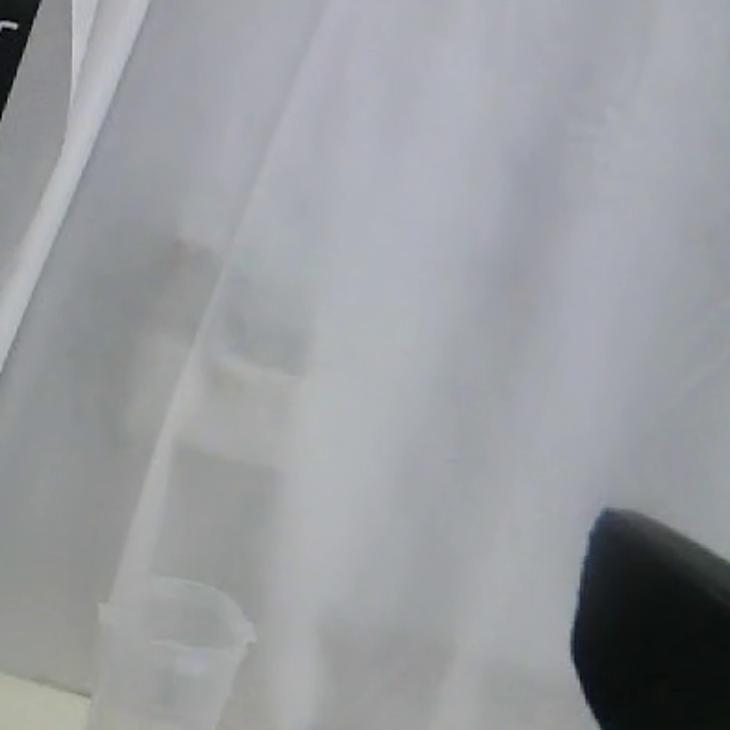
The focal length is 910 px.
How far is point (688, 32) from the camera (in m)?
0.602
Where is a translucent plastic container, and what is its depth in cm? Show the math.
Pixel: (160, 721)
Edges: (91, 708), (216, 728)
Size in pixels = sqrt((216 - 91)^2 + (728 - 708)^2) = 127 px
Real size ≈ 6.9 cm
Distance = focal length * real size / size in pixels = 910 * 6.9 / 127 = 49.4 cm
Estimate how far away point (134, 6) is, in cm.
59.0
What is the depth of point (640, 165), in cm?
61.3
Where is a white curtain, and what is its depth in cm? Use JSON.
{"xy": [445, 332], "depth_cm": 63.1}
